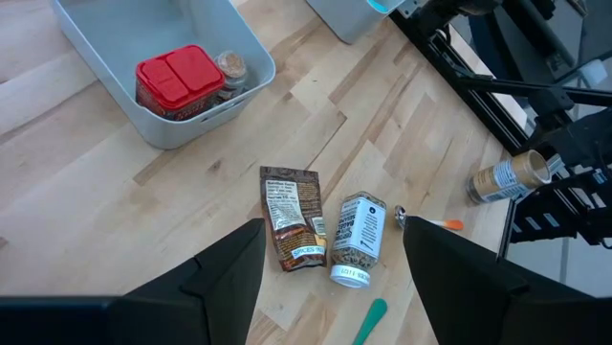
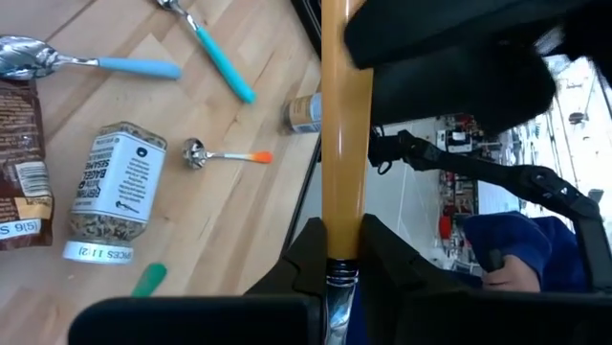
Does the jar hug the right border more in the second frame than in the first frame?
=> no
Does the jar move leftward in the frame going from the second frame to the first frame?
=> no
